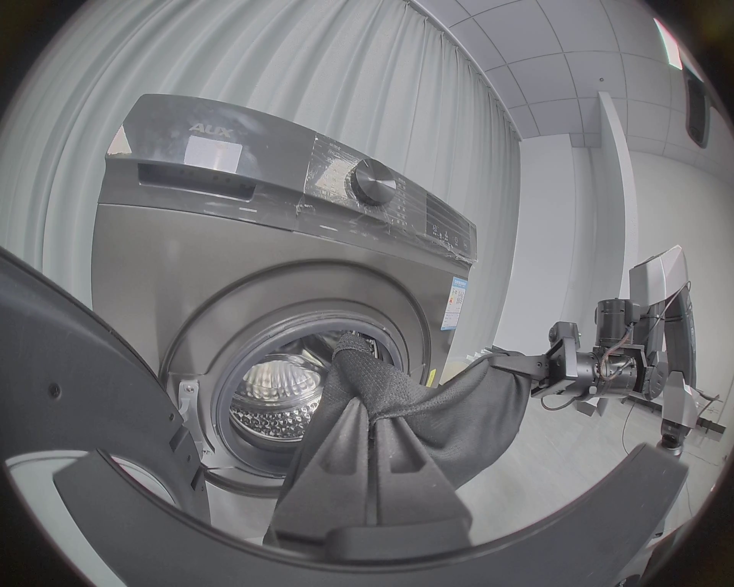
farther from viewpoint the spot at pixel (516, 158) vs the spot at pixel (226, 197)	spot at pixel (516, 158)
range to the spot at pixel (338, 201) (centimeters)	20.7
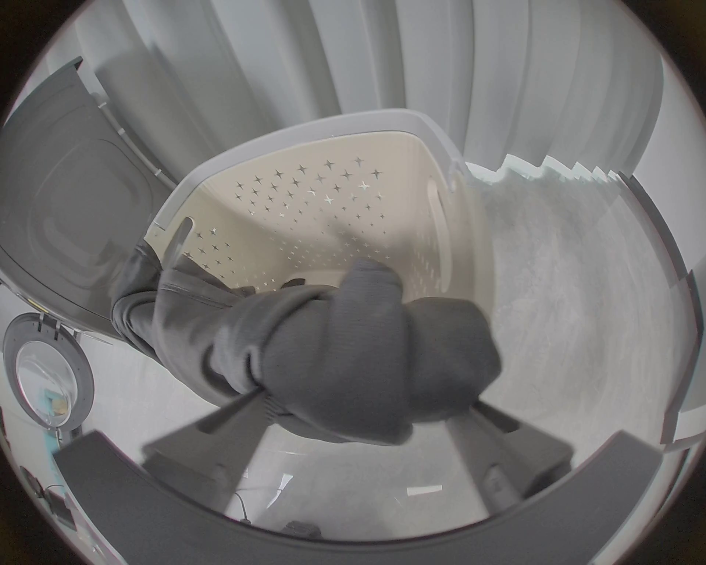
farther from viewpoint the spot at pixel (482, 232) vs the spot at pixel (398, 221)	spot at pixel (398, 221)
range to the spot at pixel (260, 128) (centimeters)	42.0
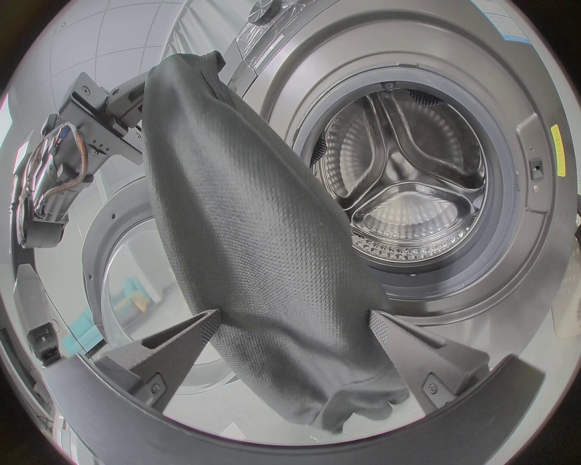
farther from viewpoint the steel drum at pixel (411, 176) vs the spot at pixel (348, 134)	spot at pixel (348, 134)
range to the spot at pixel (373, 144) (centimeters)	37.2
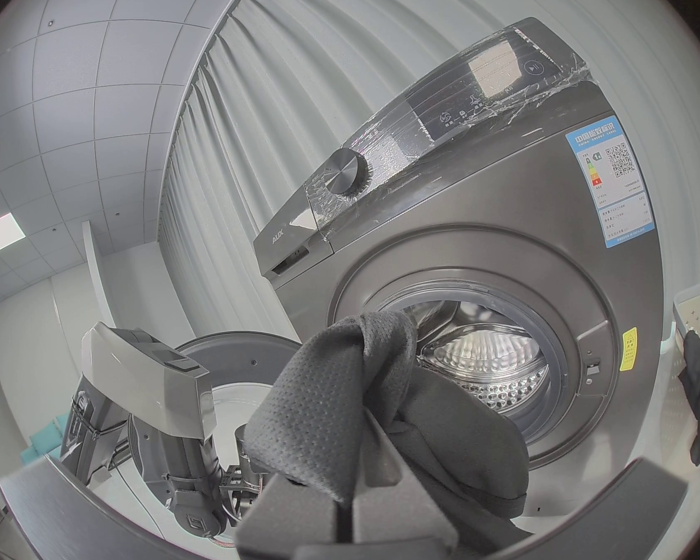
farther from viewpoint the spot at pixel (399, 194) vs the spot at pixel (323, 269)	spot at pixel (323, 269)
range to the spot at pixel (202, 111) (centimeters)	128.7
